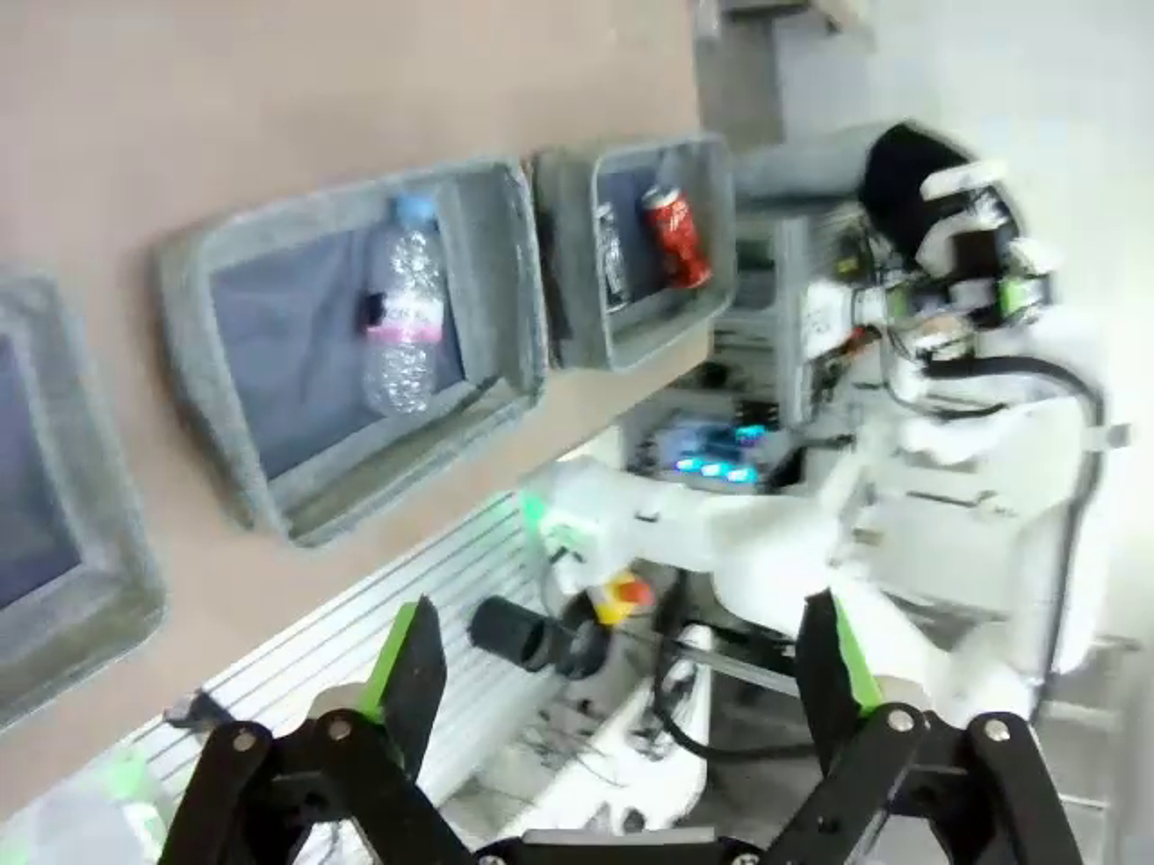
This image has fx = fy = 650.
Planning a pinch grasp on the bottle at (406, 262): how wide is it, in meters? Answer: 0.057 m
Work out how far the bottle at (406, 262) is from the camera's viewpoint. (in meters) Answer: 0.471 m
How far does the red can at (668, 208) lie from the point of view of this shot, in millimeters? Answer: 736 mm
